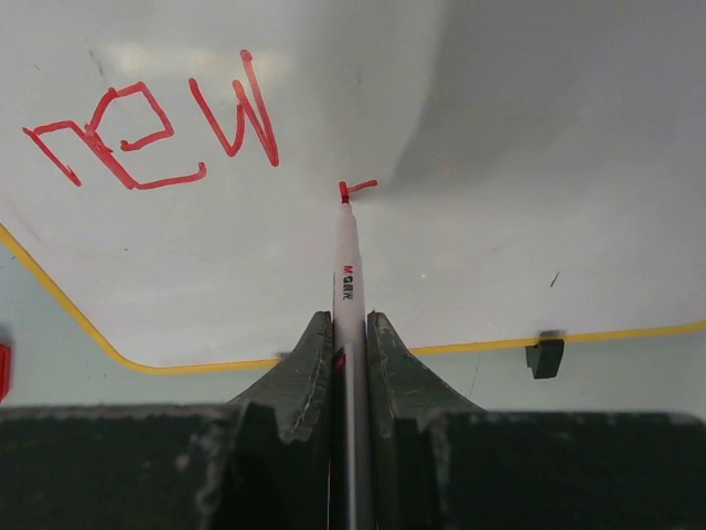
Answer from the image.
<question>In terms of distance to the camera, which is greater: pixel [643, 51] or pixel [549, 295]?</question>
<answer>Pixel [549, 295]</answer>
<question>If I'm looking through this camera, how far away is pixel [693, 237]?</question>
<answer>21 centimetres</answer>
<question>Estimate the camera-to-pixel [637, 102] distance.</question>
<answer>16 centimetres</answer>
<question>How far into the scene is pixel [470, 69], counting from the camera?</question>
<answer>15 centimetres</answer>
